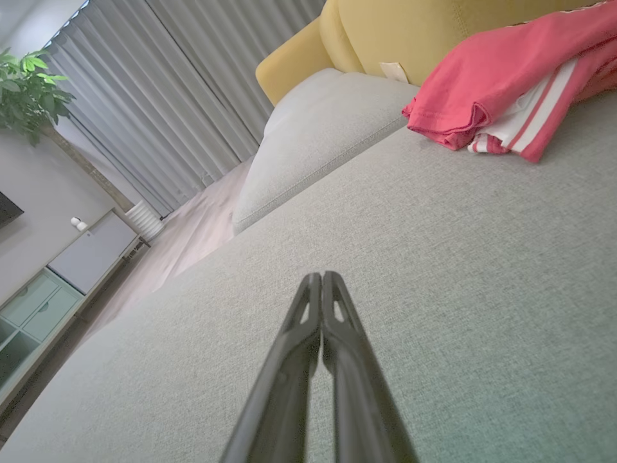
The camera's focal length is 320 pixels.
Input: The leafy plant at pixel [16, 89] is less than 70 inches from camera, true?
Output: no
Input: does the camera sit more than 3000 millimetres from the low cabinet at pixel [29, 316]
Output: no
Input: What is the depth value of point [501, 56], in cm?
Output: about 28 centimetres
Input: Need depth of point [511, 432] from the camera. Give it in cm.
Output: about 13 centimetres
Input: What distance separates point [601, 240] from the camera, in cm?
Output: about 16 centimetres
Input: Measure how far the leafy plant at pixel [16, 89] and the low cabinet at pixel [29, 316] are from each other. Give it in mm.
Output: about 2020 millimetres
